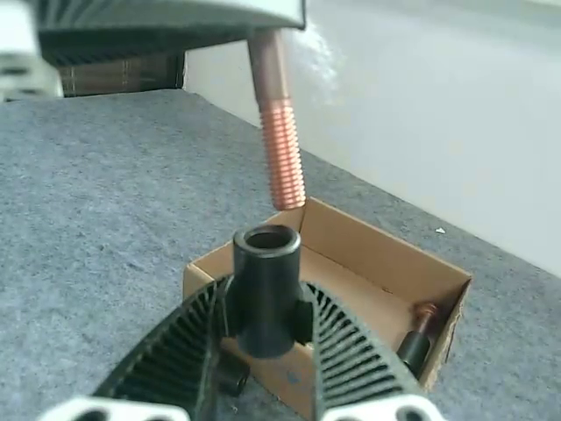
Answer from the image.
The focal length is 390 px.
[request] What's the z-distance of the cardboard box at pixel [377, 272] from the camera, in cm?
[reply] approximately 34.2 cm
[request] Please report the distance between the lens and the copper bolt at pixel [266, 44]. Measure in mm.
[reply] approximately 104 mm
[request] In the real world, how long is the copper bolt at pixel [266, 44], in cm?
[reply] approximately 4.7 cm
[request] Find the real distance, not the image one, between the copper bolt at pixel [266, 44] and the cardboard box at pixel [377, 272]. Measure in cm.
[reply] approximately 27.0 cm
